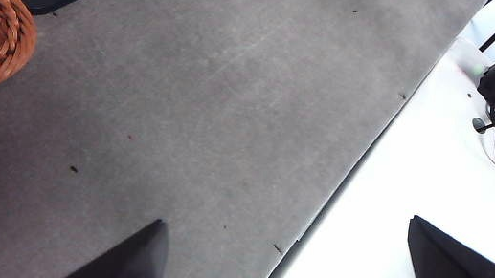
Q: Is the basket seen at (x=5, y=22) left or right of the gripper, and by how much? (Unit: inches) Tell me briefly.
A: Looks like 6.5in left.
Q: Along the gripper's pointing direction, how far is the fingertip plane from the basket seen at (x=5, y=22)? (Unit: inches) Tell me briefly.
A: 6.0in more.
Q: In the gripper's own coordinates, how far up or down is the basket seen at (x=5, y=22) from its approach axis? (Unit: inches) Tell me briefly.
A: Just 1.5in up.
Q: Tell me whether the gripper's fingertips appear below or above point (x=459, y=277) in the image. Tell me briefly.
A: In the image, the gripper's fingertips are above point (x=459, y=277).
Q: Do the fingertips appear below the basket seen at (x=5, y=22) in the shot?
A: Yes.
